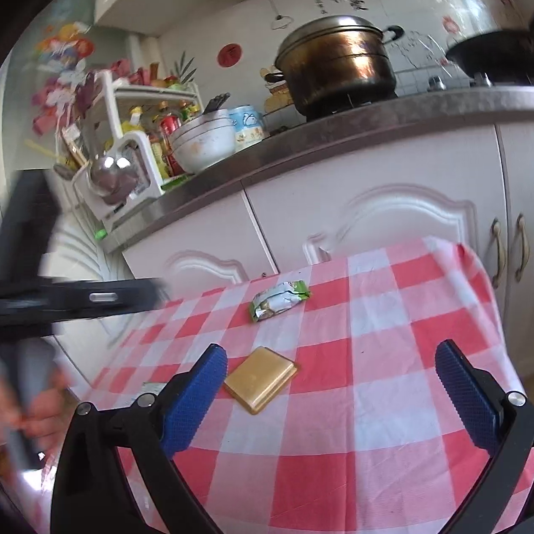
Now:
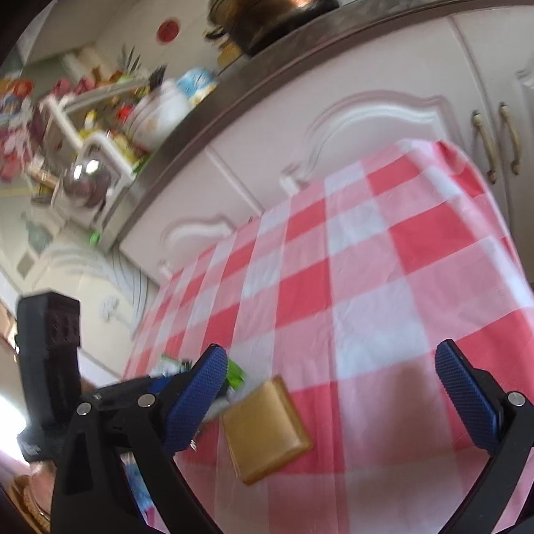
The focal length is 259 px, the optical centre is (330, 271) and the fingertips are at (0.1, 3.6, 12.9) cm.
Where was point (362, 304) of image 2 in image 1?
[382, 388]
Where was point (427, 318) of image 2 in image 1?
[441, 408]
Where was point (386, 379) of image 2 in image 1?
[401, 455]
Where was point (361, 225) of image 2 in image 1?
[385, 314]
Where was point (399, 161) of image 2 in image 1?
[424, 258]
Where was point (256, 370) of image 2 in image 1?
[265, 427]
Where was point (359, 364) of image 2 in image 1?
[376, 440]
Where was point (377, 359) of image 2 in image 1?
[394, 438]
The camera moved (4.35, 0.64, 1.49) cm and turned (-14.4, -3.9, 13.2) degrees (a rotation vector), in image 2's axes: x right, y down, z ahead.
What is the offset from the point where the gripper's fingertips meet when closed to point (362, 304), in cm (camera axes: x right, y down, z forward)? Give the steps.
Match in image 1: (382, 388)
Lens distortion: too large to triangulate
Depth by eye ≈ 17.4 cm
Right of the camera = (x - centre x) * depth / focal length = (362 - 330) * 17.4 / 259 = 2.1 cm
Down from the camera = (y - centre y) * depth / focal length = (304 - 271) * 17.4 / 259 = 2.2 cm
From the fingertips = (right, down, depth) - fingertips = (2.1, 2.2, 17.4) - (0.1, 3.6, 12.9) = (2.0, -1.4, 4.5) cm
Would closing now pinch that exact spot? no
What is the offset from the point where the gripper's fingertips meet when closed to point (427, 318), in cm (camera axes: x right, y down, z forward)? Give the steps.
Match in image 1: (441, 408)
Lens distortion: too large to triangulate
Depth by eye ≈ 14.0 cm
Right of the camera ≈ 5.6 cm
Down from the camera ≈ 2.7 cm
From the fingertips = (right, down, depth) - fingertips = (5.6, 2.7, 14.0) - (0.1, 3.6, 12.9) = (5.5, -0.9, 1.1) cm
Would closing now pinch that exact spot? no
